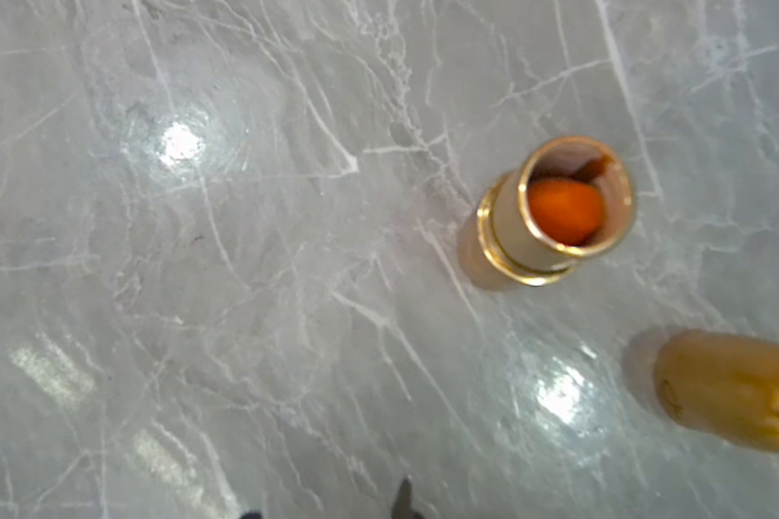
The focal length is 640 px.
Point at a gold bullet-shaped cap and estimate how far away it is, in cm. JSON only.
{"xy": [740, 388], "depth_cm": 10.8}
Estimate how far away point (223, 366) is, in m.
0.144
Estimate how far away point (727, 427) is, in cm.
11.5
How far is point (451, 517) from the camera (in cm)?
13.5
